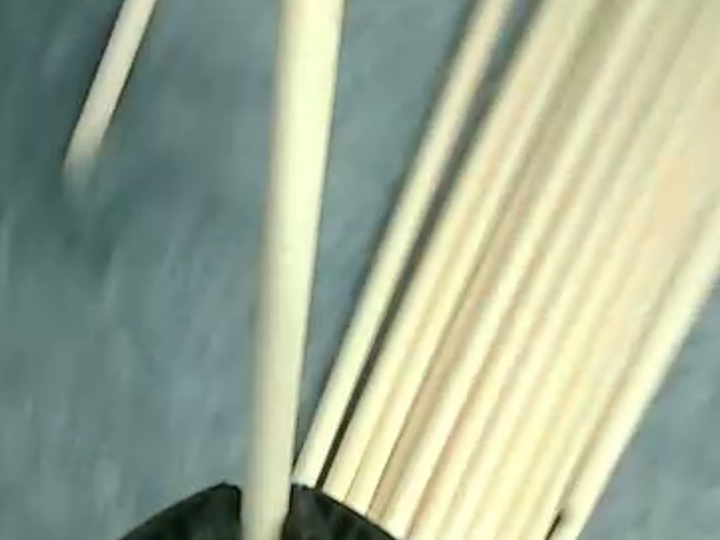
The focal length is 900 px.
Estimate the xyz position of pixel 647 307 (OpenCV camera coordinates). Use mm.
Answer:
(70, 9, 222)

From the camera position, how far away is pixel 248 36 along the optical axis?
20.7 centimetres

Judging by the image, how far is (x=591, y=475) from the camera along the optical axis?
211 millimetres

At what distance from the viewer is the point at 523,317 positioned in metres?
0.211

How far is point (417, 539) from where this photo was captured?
192 millimetres

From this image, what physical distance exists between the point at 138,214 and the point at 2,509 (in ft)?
0.230

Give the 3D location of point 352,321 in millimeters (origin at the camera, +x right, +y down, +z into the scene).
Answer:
(-2, 12, 203)

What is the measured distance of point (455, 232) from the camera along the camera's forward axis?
209 millimetres

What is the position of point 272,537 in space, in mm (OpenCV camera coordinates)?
(-12, 37, 121)

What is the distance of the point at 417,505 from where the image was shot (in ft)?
0.635

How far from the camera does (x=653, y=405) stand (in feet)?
0.720

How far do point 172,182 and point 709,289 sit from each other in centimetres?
13.2

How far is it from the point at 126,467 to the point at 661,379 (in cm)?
12.9

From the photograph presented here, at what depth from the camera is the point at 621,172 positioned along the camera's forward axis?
223 millimetres

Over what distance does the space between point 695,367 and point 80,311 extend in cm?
14.7

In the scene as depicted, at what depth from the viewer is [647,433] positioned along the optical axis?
21.9 centimetres

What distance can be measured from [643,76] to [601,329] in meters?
0.062

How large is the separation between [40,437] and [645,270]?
14.6 cm
